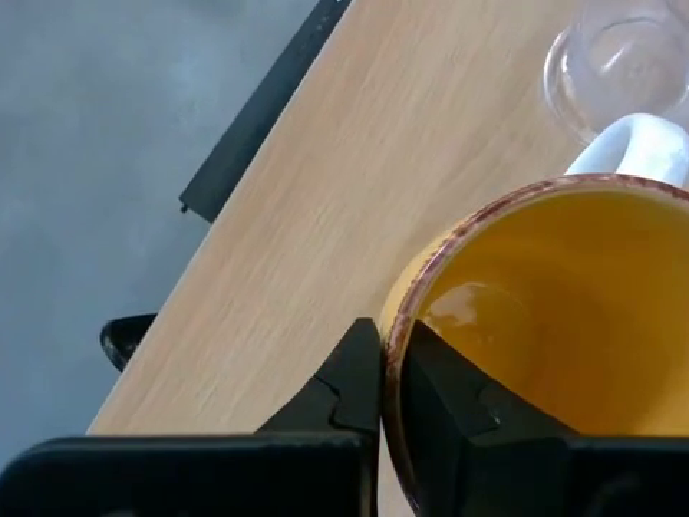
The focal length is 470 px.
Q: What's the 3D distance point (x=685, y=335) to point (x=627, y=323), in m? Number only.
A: 0.013
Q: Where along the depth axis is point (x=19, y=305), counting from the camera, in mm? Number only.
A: 1084
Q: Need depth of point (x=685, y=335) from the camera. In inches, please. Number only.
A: 4.2
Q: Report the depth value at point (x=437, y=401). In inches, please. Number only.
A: 2.7
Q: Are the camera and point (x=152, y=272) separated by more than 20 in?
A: yes
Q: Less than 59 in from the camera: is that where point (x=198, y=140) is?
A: yes
